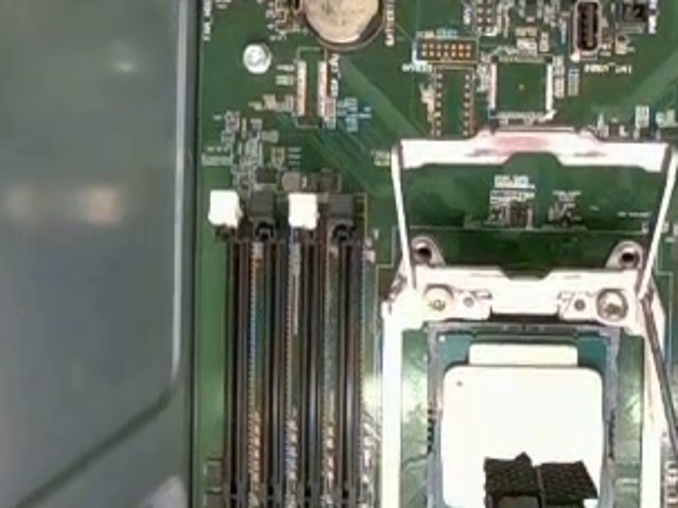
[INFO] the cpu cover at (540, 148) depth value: 23 cm.
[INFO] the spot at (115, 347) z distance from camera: 21 cm.
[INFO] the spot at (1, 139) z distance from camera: 16 cm.
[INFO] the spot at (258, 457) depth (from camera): 25 cm.
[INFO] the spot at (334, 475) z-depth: 25 cm.
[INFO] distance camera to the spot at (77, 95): 19 cm.
